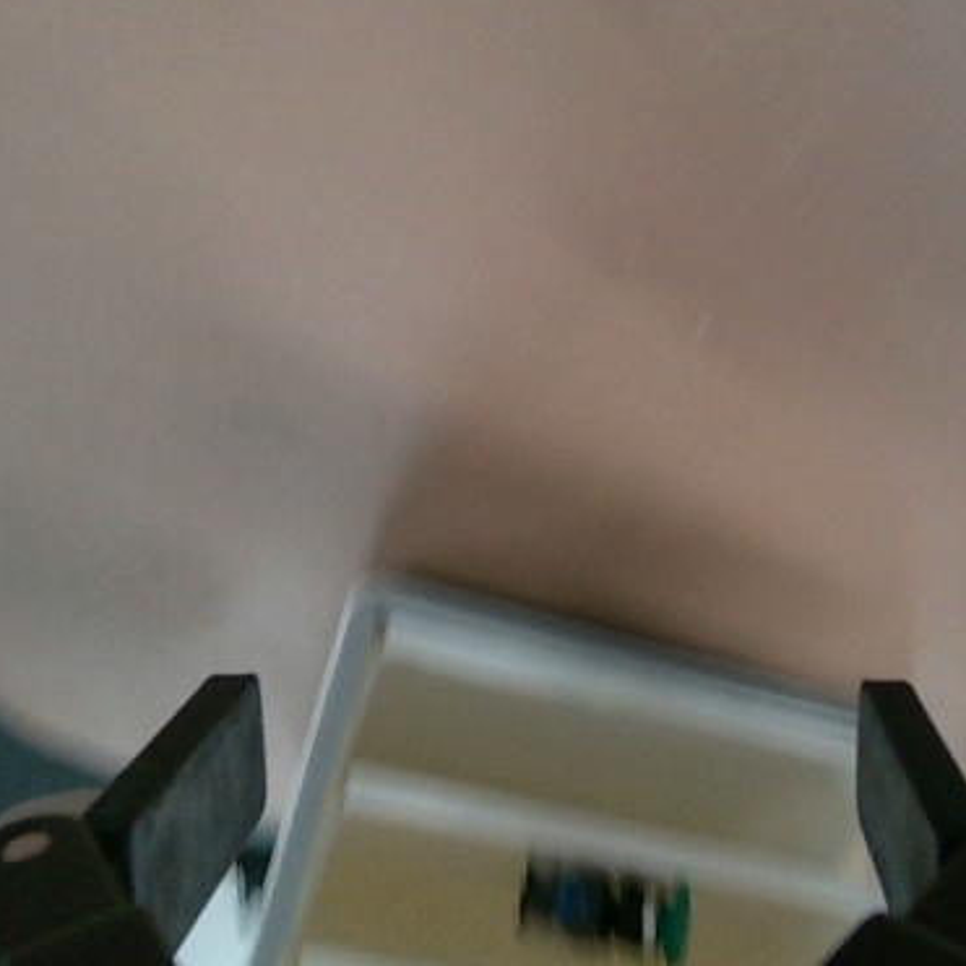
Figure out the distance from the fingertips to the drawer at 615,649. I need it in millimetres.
~321 millimetres

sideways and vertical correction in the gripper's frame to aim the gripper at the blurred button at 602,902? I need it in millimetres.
1 millimetre to the right, 220 millimetres down

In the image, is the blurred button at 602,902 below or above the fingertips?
below

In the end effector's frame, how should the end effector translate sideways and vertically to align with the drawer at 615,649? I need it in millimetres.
7 millimetres right; 105 millimetres down

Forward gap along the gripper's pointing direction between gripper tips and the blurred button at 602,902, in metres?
~0.285 metres

